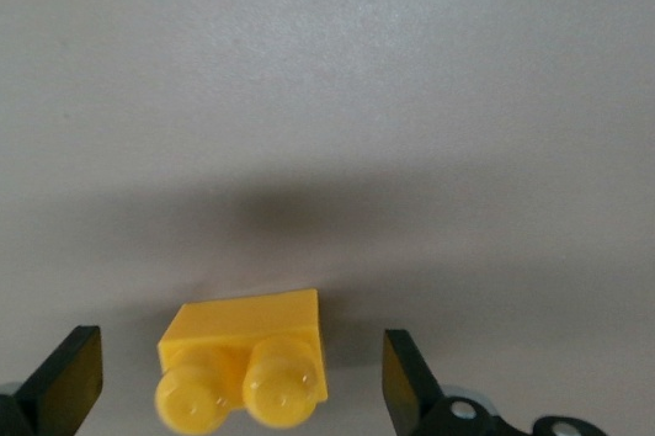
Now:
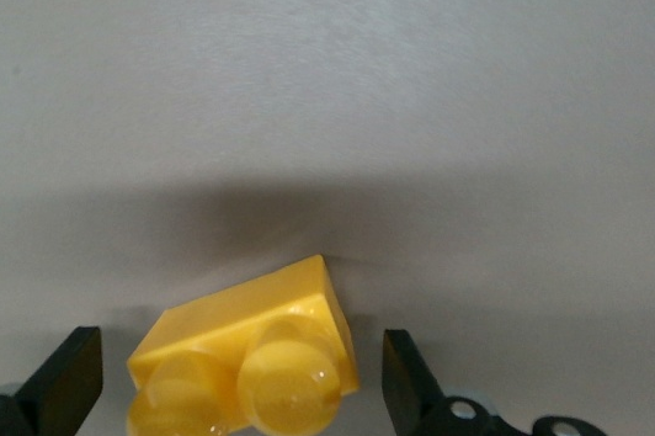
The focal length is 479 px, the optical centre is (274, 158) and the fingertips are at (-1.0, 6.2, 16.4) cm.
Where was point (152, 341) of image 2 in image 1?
[175, 330]
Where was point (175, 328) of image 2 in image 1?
[194, 323]
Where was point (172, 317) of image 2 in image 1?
[191, 311]
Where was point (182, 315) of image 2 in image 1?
[199, 312]
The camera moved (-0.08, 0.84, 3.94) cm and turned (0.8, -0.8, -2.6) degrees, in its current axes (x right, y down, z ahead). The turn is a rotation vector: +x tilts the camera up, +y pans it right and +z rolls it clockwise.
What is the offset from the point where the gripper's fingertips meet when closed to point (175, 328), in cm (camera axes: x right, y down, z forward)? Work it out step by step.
Match in image 1: (194, 323)
Lens distortion: small
Corrected for the turn = (194, 323) rotated by (-0.8, 0.8, 2.6) degrees = (193, 326)
Shift in x = 193 − 175 = 18 px
Pixels from centre = 193 − 274 = -81 px
Depth = (focal length × move right − pixels from centre × move ahead) / shift = (479 × (-0.08) − (-81) × 3.94) / 18 = (-38.32 − (-319.14)) / 18 = 280.82 / 18 = 15.6 cm
Right of the camera = (x − centre x) × depth / focal length = (175 − 274) × 15.6 / 479 = -3.2 cm
Down from the camera = (y − centre y) × depth / focal length = (328 − 158) × 15.6 / 479 = 5.5 cm
Offset = (right, down, depth) − fingertips = (-3.2, 5.5, 15.6) − (-1.0, 6.2, 16.4) = (-2.2, -0.7, -0.8) cm
Would closing now pinch that exact spot? maybe
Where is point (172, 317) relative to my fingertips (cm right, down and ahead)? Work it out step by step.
Match in image 1: (191, 311)
Lens distortion: small
Corrected for the turn = (191, 311) rotated by (-0.8, 0.8, 2.6) degrees = (190, 314)
Shift in x = 190 − 172 = 18 px
Pixels from centre = 190 − 274 = -84 px
Depth = (focal length × move right − pixels from centre × move ahead) / shift = (479 × (-0.08) − (-84) × 3.94) / 18 = (-38.32 − (-330.96)) / 18 = 292.64 / 18 = 16.3 cm
Right of the camera = (x − centre x) × depth / focal length = (172 − 274) × 16.3 / 479 = -3.5 cm
Down from the camera = (y − centre y) × depth / focal length = (317 − 158) × 16.3 / 479 = 5.4 cm
Offset = (right, down, depth) − fingertips = (-3.5, 5.4, 16.3) − (-1.0, 6.2, 16.4) = (-2.5, -0.8, -0.1) cm
Would closing now pinch that exact spot? maybe
